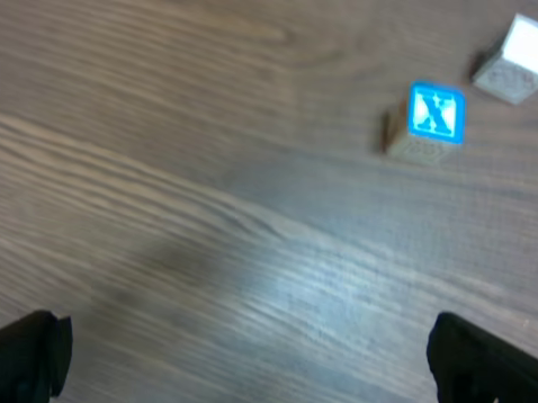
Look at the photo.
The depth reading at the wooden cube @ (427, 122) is 19.8 centimeters.
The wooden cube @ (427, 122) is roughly 4.3 centimeters across.
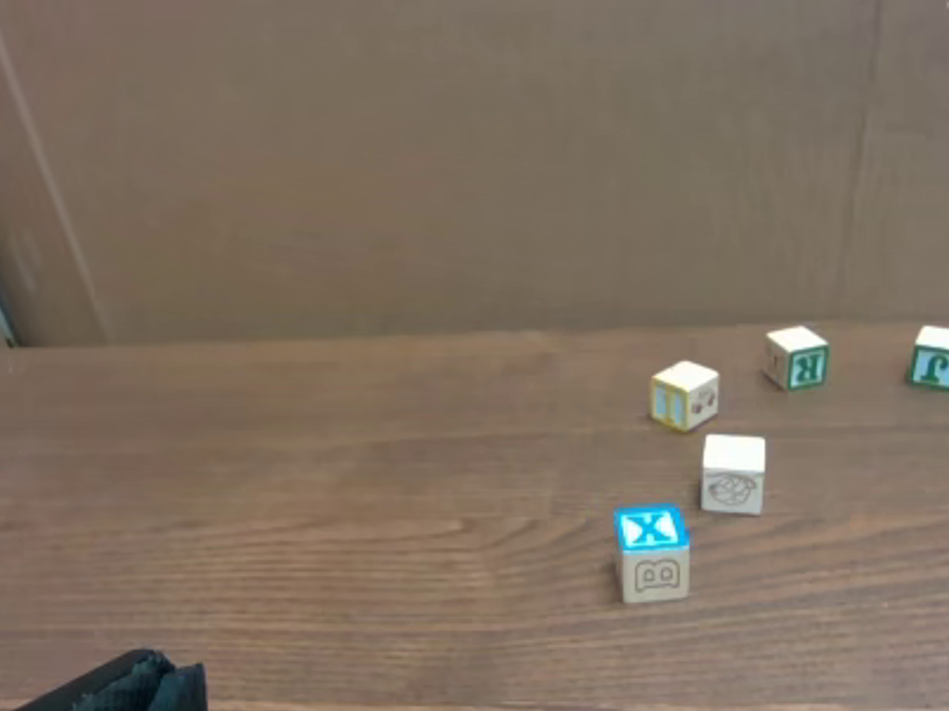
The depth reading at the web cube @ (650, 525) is 34.7 centimeters.
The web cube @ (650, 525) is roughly 3.0 centimeters across.
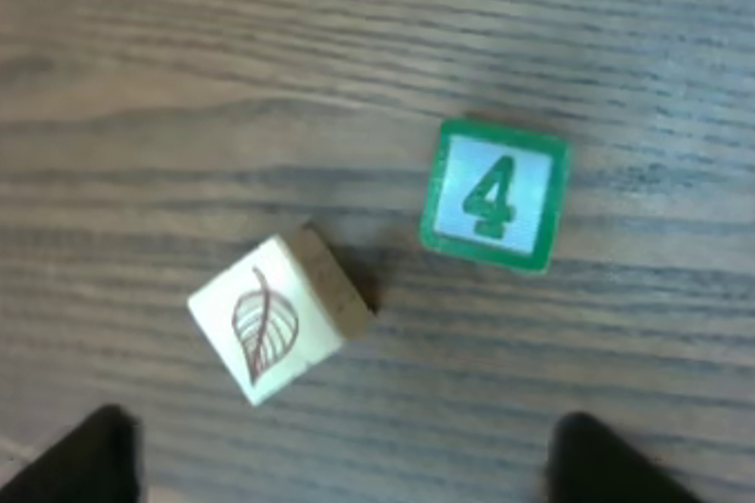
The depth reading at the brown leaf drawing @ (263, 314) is 17.1 centimeters.
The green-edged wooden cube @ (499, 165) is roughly 2.8 centimeters across.
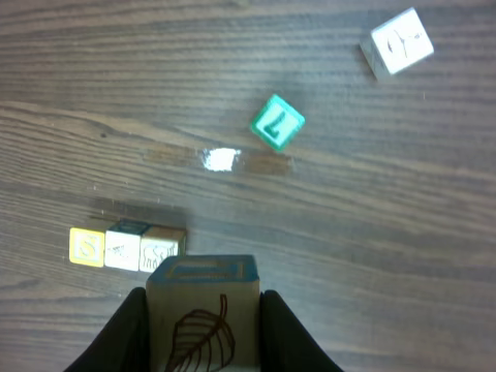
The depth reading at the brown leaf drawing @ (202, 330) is 8.2 centimeters.
